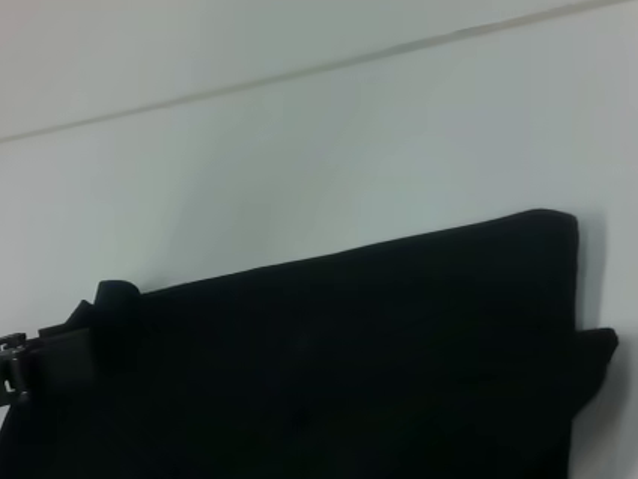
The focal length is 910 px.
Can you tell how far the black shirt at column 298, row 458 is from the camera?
It's roughly 31.7 cm from the lens.
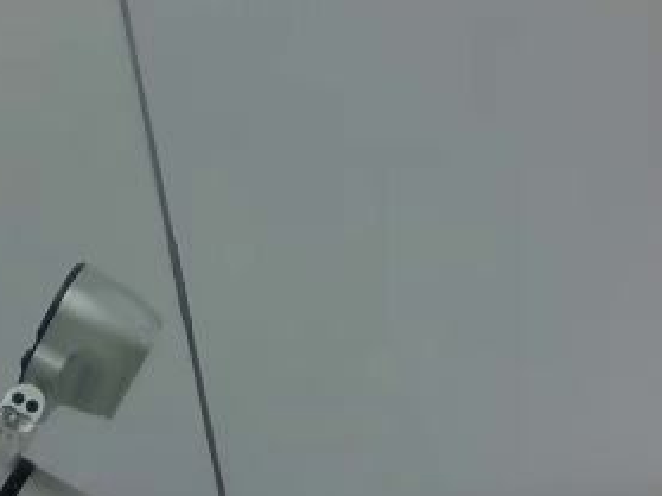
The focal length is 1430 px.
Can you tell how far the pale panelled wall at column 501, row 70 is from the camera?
It's roughly 85.0 cm from the lens.
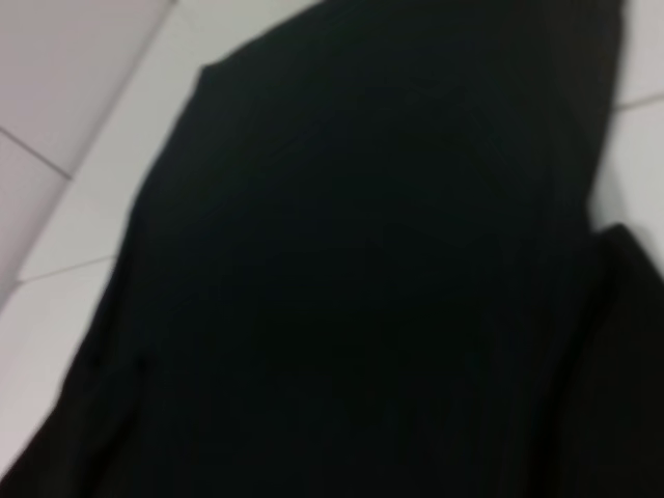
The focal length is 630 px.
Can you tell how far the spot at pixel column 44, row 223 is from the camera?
It's roughly 93.4 cm from the lens.
